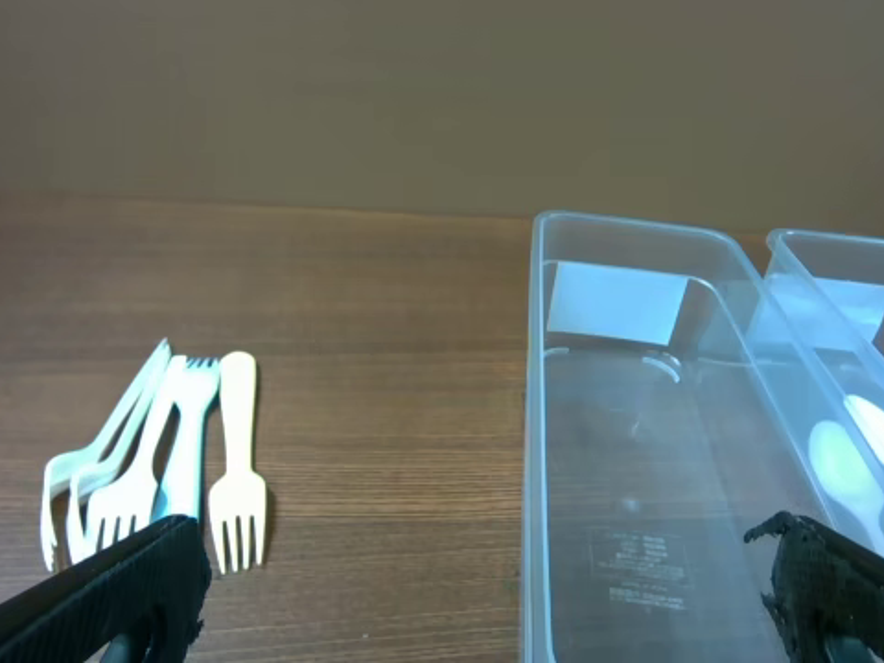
The depth of the white spoon @ column 837, row 461 is 299mm.
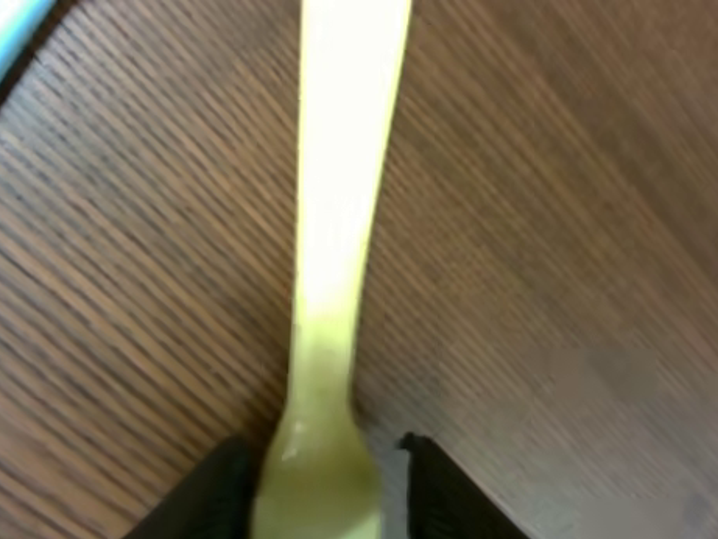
The depth of the pale yellow spoon is 98mm.
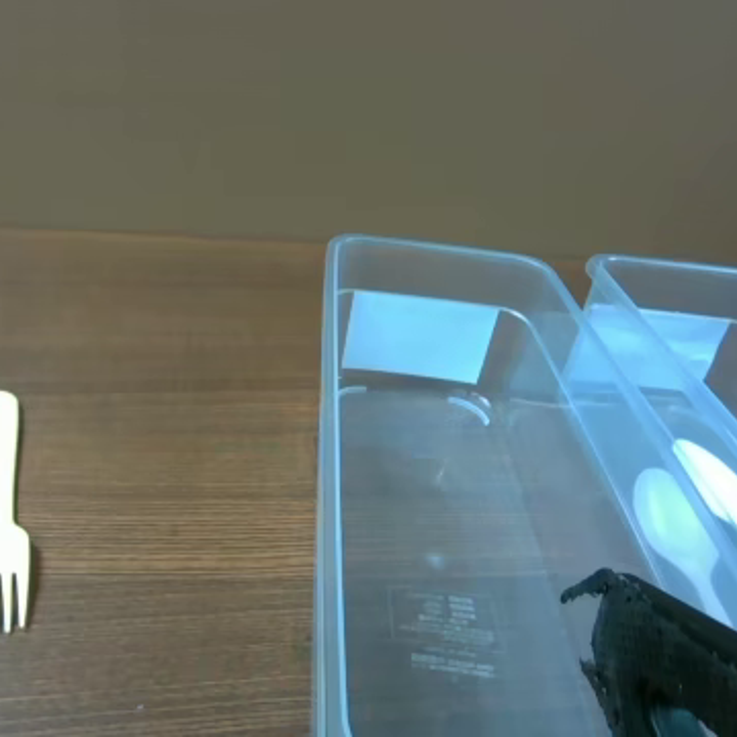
The depth of the white spoon @ column 678, row 539 is 289mm.
